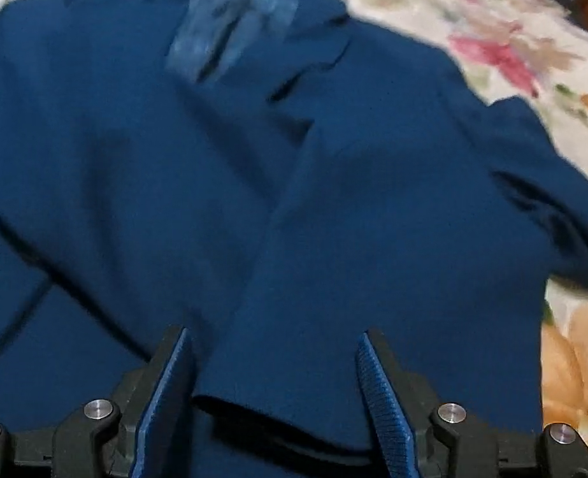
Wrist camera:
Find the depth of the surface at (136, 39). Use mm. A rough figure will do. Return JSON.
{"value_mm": 257}
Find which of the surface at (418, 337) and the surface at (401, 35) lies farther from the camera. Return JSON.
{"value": "surface at (401, 35)"}
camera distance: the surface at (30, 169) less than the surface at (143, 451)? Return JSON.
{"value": false}
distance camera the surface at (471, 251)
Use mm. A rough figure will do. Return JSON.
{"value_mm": 167}
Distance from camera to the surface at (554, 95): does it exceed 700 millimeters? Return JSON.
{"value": false}
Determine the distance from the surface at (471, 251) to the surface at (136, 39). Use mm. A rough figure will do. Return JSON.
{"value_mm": 273}
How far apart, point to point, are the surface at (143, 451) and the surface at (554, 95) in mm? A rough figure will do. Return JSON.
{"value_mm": 506}
